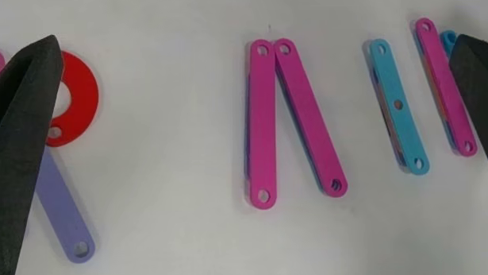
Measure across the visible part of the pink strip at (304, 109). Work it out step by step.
Actual span ≈ 12.9 cm
Endpoints: (278, 40), (338, 197)
Apparent span = sqrt((338 - 278)^2 + (197 - 40)^2) = 168 px
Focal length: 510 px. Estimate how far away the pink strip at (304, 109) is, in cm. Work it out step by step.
Distance from the camera = focal length * actual span / apparent span = 510 * 12.9 / 168 = 39.2 cm
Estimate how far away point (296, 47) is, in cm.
42.5
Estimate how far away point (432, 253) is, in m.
0.400
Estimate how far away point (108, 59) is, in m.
0.370
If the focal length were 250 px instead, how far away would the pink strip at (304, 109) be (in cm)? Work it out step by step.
Distance from the camera = focal length * actual span / apparent span = 250 * 12.9 / 168 = 19.2 cm
